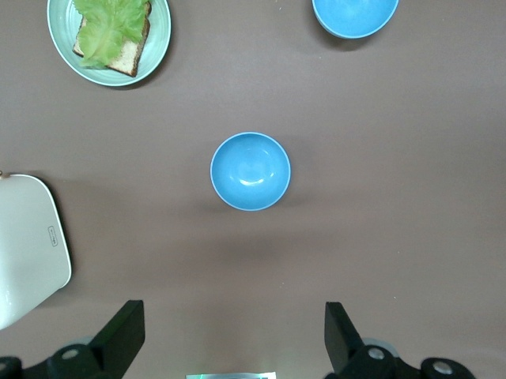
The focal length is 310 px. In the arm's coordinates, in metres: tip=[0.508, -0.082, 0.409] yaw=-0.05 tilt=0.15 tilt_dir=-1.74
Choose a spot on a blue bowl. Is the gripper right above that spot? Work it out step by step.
Blue bowl: pixel (250, 165)
Spot straight below the gripper: (253, 175)
Error right in the picture ≈ -0.005 m
Error up in the picture ≈ 0.019 m
Picture right, in the arm's axes = (cos(yaw), sin(yaw)) = (cos(-0.05), sin(-0.05)) = (0.999, -0.050)
Picture up, in the arm's axes = (-sin(yaw), cos(yaw)) = (0.050, 0.999)
Move = error right · picture right + error up · picture up = -0.005 · (0.999, -0.050) + 0.019 · (0.050, 0.999) = (-0.004, 0.019) m
Target = tip + move = (0.508, -0.082) + (-0.004, 0.019) = (0.504, -0.063) m
Distance to move = √((-0.004)² + 0.019²) = 0.019 m
Lined up (within 0.02 m)? 0.019 < 0.02, so yes
